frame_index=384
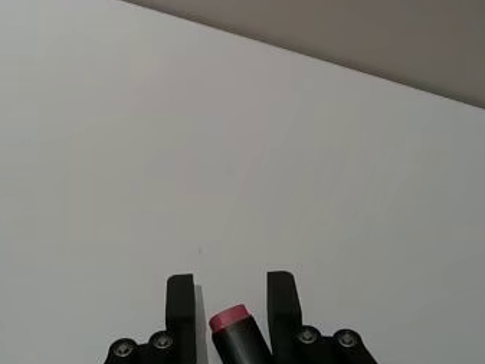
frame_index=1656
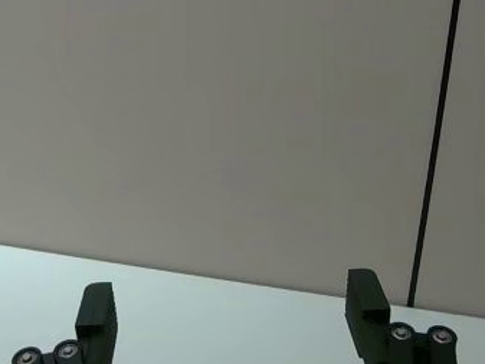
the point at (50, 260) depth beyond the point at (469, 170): 9.4 cm.
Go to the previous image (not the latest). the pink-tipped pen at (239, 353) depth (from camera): 16.7 cm.
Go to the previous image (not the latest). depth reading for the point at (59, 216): 20.8 cm.
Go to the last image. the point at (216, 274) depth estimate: 46.7 cm.
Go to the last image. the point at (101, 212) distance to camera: 46.3 cm.
